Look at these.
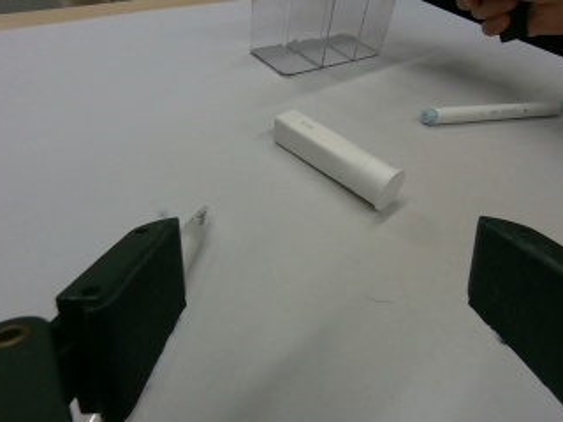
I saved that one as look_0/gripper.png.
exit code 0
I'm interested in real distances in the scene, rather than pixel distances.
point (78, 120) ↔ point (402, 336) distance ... 23.9 cm
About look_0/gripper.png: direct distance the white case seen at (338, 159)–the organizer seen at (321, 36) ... 16.2 cm
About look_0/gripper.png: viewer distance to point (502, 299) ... 8.4 cm
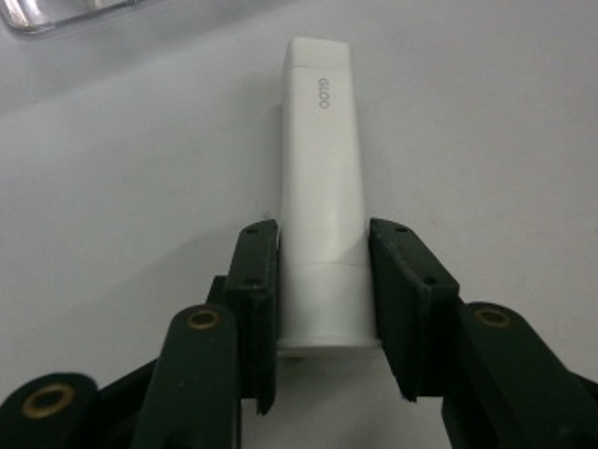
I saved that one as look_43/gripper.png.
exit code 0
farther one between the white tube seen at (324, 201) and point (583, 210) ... point (583, 210)
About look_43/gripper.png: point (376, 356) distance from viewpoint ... 10.7 cm
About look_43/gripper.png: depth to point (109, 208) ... 11.8 cm
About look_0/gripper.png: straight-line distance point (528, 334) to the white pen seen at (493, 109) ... 28.5 cm
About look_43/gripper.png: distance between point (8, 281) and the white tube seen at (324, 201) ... 8.6 cm
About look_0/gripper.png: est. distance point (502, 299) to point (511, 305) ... 0.3 cm
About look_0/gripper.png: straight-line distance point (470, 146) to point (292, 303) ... 20.1 cm
